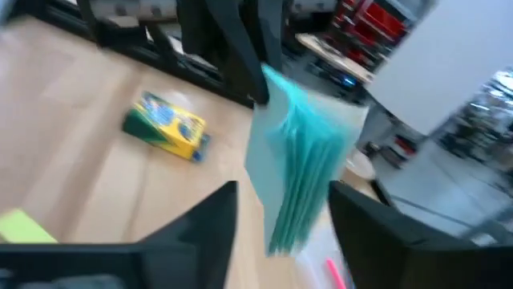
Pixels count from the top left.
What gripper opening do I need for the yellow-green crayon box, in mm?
98 mm.

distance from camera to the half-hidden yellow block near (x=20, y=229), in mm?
206 mm.

